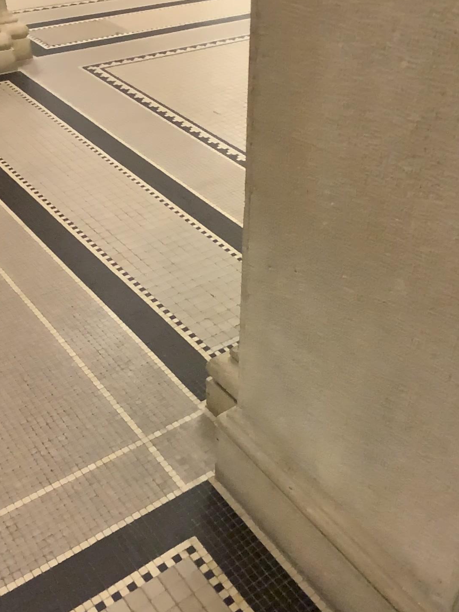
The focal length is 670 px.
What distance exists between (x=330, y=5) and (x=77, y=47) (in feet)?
13.8

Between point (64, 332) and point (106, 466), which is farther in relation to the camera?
point (64, 332)

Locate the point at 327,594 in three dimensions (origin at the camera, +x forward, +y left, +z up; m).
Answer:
(1.44, -0.21, -0.63)

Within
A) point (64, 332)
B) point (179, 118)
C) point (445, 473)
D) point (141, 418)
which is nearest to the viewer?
point (445, 473)

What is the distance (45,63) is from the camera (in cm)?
442

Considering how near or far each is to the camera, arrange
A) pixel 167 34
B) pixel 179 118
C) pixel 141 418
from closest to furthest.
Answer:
pixel 141 418
pixel 179 118
pixel 167 34

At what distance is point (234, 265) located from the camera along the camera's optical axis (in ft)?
8.56

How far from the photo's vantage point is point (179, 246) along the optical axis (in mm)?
2681

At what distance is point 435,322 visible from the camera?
968 mm

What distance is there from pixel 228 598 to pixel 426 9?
122cm

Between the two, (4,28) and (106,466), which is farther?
(4,28)

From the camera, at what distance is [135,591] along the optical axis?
1487mm

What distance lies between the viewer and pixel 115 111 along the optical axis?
3812 millimetres

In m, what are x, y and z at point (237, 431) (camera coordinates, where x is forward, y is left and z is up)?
(1.59, -0.02, -0.30)

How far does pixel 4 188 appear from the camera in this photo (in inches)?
119

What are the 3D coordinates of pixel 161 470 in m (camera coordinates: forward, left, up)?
(1.78, 0.18, -0.44)

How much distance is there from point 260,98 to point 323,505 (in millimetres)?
812

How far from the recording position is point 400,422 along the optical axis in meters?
1.11

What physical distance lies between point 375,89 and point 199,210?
2.02 meters

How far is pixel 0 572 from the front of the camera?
1520mm

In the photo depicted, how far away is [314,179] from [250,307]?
0.38m

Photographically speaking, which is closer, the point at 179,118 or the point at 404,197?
the point at 404,197

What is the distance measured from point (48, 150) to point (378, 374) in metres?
2.69
